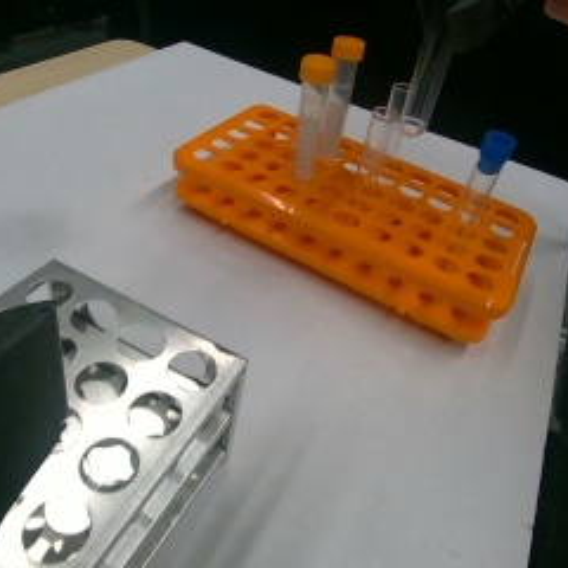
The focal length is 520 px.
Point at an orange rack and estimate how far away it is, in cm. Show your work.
Pixel: (360, 226)
Endpoints: (182, 147), (516, 286)
Apparent span = √((516 - 182)² + (286 - 147)²) = 362 px
Real span ≈ 23.9 cm
Distance = focal length × real span / apparent span = 520 × 23.9 / 362 = 34.3 cm
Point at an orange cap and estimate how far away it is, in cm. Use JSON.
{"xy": [315, 65], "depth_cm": 30.1}
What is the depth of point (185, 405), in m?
0.18
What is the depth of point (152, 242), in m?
0.36
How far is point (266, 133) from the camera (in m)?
0.40
